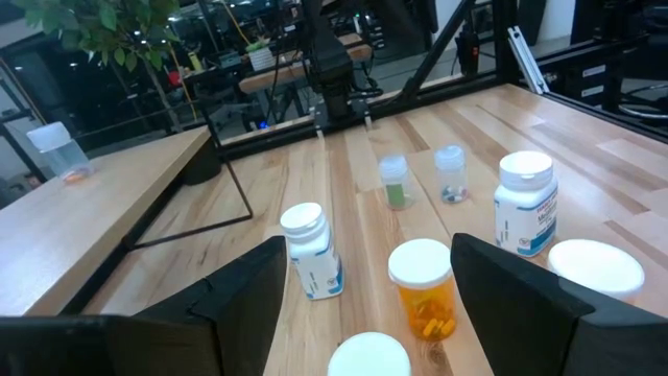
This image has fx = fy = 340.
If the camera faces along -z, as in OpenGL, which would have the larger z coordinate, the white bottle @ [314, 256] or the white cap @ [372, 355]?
the white cap
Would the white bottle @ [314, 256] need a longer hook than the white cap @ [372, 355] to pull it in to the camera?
yes
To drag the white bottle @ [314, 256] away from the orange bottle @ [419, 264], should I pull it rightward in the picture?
no
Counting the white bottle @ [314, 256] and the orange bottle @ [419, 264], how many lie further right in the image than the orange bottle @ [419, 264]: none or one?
none
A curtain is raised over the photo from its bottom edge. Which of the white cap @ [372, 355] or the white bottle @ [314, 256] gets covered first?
the white cap
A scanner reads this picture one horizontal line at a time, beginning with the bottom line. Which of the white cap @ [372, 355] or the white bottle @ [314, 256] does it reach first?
the white cap
